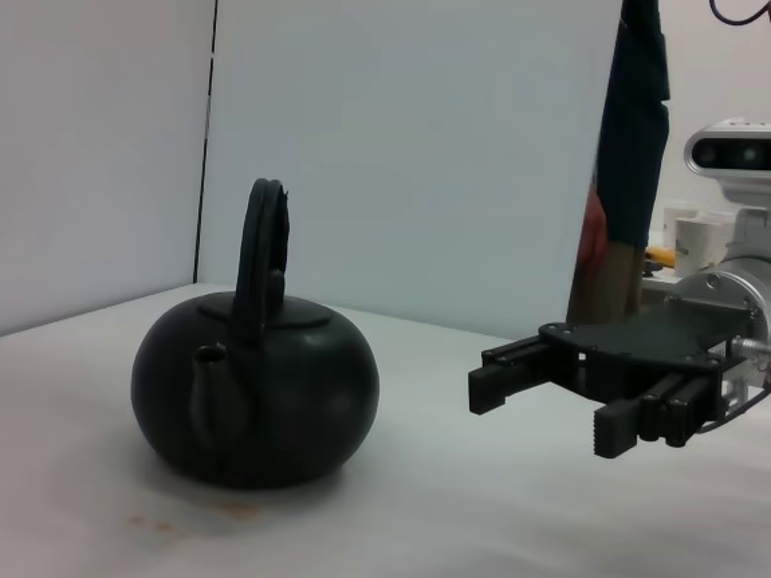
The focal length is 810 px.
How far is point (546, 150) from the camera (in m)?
0.778
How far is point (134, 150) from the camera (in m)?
0.771
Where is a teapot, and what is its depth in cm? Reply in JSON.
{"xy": [256, 389], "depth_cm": 39.1}
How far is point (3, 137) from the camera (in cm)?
61.7
